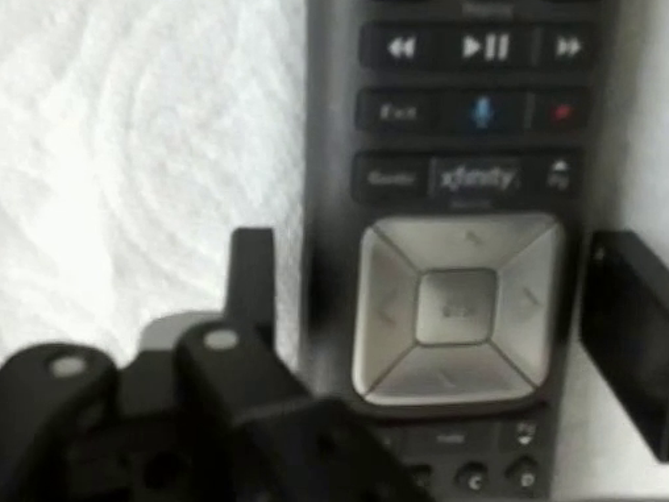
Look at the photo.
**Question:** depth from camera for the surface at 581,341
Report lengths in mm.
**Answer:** 177 mm

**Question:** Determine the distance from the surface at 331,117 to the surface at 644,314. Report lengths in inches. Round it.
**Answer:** 2 in

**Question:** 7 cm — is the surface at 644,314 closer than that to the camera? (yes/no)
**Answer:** No

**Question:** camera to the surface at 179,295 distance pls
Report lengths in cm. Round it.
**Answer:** 17 cm

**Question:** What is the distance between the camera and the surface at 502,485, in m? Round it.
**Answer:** 0.18 m

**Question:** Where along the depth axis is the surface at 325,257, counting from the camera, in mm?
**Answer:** 160 mm

